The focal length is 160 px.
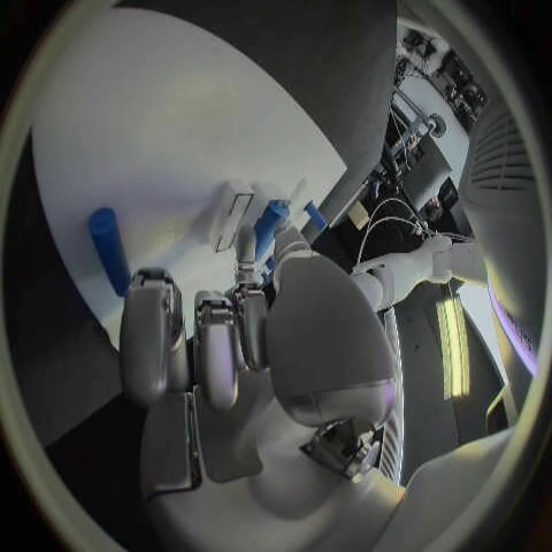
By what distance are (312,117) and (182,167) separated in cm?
11.2

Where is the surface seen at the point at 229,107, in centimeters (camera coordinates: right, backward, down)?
(-2.2, -6.2, -7.1)

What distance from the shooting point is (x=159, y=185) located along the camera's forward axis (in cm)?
6.5

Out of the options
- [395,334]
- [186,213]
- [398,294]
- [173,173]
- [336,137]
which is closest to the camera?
[173,173]

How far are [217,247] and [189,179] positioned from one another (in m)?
0.061

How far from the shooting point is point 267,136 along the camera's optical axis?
0.309 feet

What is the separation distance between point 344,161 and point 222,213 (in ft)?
0.804

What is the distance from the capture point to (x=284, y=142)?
0.361 feet

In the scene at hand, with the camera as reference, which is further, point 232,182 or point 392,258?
point 392,258

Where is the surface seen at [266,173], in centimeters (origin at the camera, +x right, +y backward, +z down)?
(-0.5, -12.4, -7.2)

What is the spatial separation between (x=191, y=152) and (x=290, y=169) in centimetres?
10.5

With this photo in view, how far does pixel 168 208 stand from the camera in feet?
0.262

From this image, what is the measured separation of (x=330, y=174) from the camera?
0.230 metres

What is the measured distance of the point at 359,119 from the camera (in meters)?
0.154

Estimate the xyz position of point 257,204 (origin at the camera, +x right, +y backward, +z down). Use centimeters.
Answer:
(-1.2, -12.2, -4.7)

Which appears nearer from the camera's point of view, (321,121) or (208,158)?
(208,158)

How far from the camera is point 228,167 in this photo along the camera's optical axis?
3.65 inches

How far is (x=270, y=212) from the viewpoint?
128 mm

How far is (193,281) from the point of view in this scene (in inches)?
6.45

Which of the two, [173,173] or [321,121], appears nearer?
[173,173]

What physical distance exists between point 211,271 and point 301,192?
14.7 centimetres

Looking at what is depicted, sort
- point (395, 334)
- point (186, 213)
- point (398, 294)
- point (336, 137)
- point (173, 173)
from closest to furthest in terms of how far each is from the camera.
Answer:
point (173, 173) → point (186, 213) → point (336, 137) → point (398, 294) → point (395, 334)

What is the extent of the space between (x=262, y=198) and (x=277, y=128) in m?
0.046
